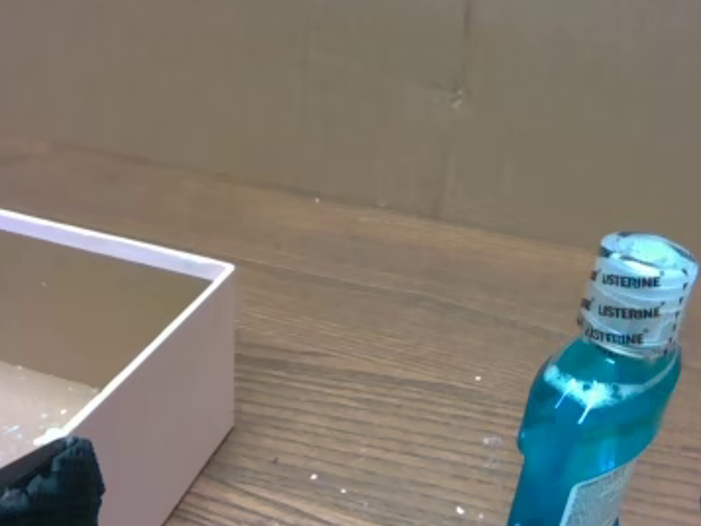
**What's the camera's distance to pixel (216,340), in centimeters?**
31.1 centimeters

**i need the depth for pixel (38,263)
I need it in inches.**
13.9 inches

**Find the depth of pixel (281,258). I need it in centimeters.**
54.2 centimeters

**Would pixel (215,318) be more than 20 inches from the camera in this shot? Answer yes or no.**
no

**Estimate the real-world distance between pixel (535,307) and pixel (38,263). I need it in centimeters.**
35.0 centimeters

